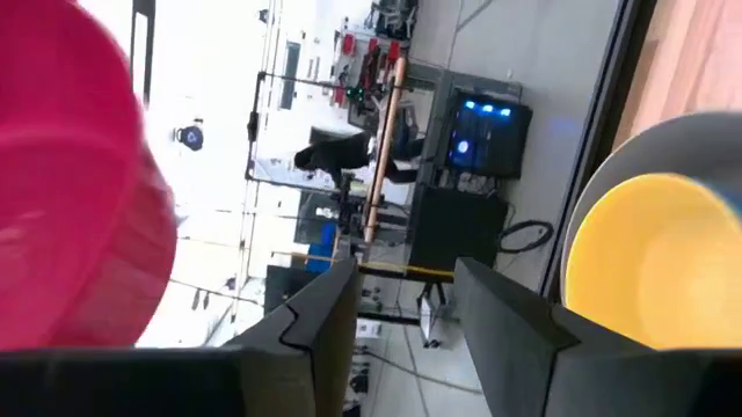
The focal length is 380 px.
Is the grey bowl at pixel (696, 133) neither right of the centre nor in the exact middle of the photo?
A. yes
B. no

B

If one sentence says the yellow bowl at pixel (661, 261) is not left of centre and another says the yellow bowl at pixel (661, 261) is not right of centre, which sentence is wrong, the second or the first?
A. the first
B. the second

B

